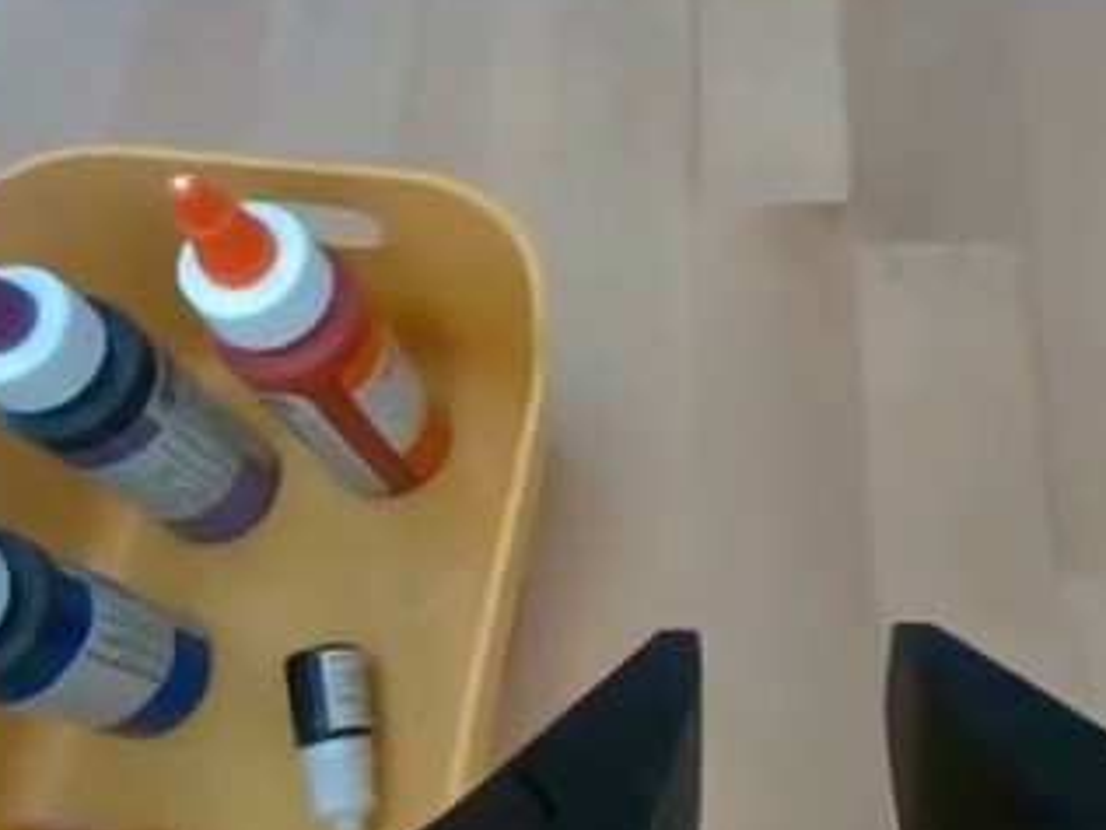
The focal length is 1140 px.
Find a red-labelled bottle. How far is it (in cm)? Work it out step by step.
Position in the image: (309, 348)
Opposite edges: (242, 377), (355, 283)
Apparent span = sqrt((355 - 242)**2 + (377 - 283)**2) = 147 px
Real span ~ 3.1 cm
Depth = focal length * real span / apparent span = 1140 * 3.1 / 147 = 24.0 cm
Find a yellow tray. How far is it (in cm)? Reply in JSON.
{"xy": [386, 576], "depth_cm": 30.4}
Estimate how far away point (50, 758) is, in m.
0.292
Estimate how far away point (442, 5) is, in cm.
37.5
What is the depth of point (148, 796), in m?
0.288
